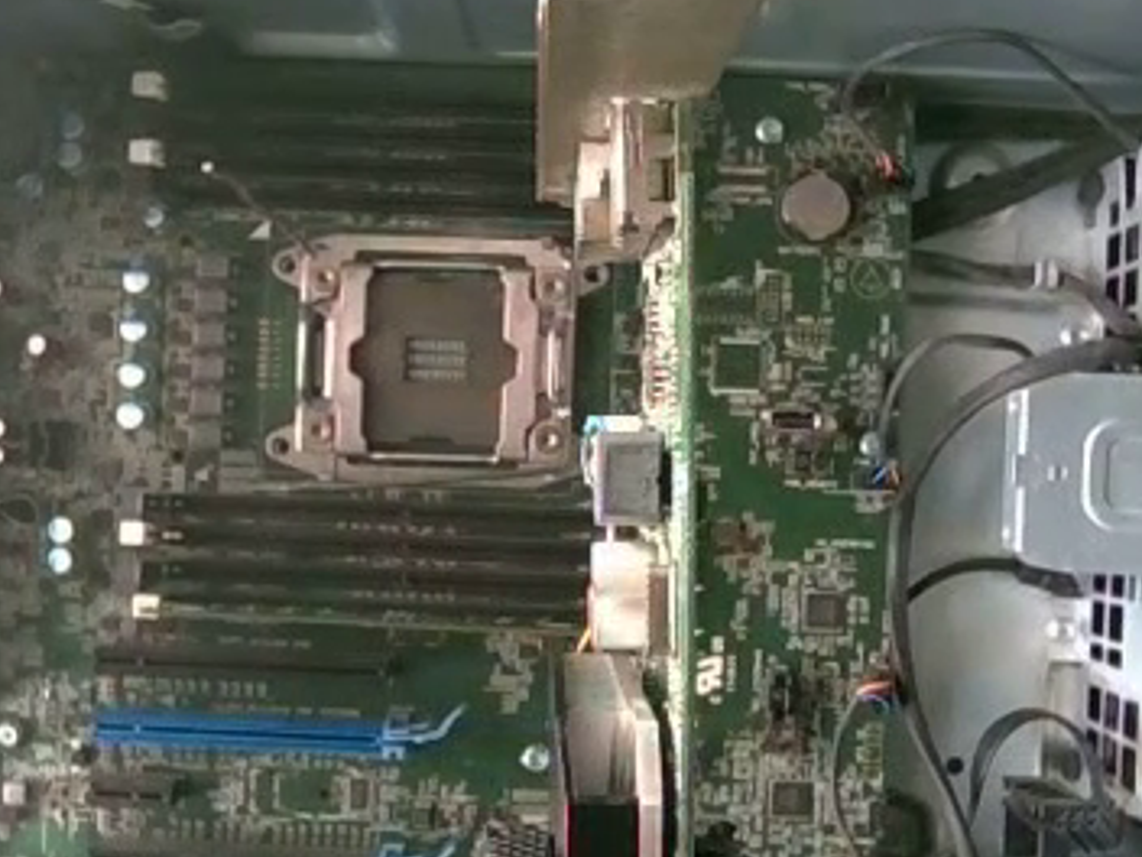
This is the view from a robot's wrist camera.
Question: Tell me how wide the CPU socket @ 429,335 is.
A) 1.8 inches B) 3.2 inches
Answer: B) 3.2 inches

Question: What's the camera's distance to the CPU socket @ 429,335?
A) 15.4 inches B) 7.2 inches
Answer: A) 15.4 inches

